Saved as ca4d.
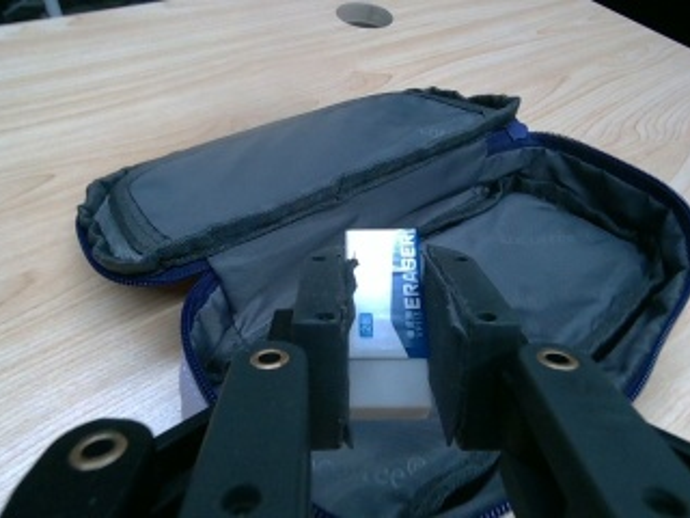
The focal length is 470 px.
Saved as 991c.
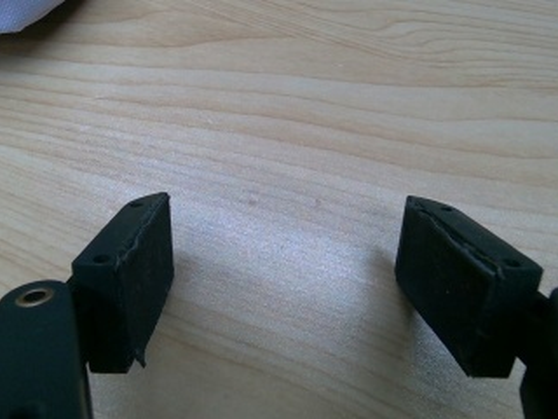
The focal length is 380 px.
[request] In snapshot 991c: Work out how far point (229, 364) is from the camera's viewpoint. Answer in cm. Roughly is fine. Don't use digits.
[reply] nine centimetres
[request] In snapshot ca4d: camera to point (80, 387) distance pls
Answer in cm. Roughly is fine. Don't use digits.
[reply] seventeen centimetres
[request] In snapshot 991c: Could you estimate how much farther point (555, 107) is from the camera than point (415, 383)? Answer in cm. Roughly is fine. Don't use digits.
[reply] five centimetres
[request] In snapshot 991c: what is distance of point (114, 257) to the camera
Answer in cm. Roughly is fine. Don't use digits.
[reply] six centimetres
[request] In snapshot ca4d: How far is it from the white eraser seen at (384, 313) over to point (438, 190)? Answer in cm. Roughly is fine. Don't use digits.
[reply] fifteen centimetres
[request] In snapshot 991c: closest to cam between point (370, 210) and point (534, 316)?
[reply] point (534, 316)
